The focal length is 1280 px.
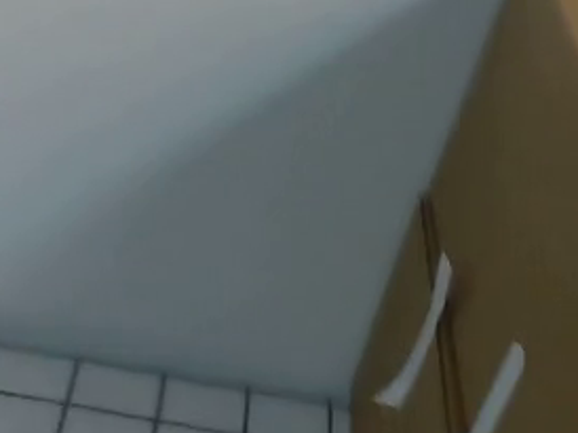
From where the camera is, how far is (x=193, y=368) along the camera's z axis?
71.4 cm

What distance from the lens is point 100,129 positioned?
62.8cm

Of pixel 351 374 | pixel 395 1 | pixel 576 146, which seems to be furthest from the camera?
pixel 351 374

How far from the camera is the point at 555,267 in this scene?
0.428 metres

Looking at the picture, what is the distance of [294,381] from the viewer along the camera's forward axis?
716 millimetres

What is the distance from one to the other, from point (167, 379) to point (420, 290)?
18.2cm

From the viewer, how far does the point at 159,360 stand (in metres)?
0.711

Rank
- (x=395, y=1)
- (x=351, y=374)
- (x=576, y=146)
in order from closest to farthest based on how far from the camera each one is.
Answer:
(x=576, y=146), (x=395, y=1), (x=351, y=374)

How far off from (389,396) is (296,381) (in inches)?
4.55

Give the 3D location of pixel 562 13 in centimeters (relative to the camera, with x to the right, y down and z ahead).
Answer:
(10.4, -7.7, 49.1)

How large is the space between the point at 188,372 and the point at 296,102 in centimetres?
18.4

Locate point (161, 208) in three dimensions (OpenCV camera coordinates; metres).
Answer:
(-0.064, -0.004, 0.653)

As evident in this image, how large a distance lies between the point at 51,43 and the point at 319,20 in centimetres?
12.3

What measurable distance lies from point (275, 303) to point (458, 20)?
0.615ft

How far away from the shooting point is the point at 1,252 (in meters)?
0.672

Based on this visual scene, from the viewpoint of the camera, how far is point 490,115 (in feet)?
1.819

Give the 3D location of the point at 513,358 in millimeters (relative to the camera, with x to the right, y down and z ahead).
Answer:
(79, 50, 446)

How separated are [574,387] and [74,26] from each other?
0.314 meters

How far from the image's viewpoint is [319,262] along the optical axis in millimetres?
669

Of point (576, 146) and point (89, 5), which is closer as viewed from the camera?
point (576, 146)

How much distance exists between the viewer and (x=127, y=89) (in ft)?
2.017

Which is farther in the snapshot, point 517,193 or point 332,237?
point 332,237

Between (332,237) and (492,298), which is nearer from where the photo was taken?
(492,298)
